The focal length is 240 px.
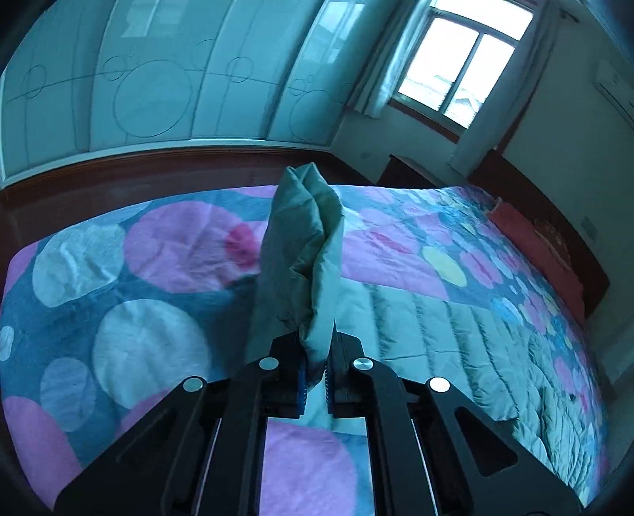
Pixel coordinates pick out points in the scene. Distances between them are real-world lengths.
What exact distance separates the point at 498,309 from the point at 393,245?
0.872 ft

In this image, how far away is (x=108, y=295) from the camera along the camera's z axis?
14.0 centimetres

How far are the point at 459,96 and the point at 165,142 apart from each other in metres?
2.272

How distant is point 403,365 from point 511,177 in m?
1.797

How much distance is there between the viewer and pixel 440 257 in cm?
41.0

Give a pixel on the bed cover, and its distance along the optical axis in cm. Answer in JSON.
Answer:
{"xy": [119, 278], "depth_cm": 15.5}

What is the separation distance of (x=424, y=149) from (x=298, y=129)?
1.077 m

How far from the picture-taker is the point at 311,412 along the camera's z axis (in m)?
0.141

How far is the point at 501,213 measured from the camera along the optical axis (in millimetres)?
1189

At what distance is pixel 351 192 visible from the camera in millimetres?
442

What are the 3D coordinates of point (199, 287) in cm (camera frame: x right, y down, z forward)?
(-9.9, 2.6, 18.6)

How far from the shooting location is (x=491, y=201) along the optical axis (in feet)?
4.288

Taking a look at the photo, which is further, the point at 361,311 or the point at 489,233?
the point at 489,233

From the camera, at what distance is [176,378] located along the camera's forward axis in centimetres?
12.8

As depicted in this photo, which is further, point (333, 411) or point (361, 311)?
point (361, 311)

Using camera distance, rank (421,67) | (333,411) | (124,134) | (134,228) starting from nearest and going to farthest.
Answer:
(333,411), (134,228), (124,134), (421,67)

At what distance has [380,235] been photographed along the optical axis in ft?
1.185

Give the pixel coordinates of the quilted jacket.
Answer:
(305, 237)

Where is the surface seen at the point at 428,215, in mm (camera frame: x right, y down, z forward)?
(278, -102, 563)
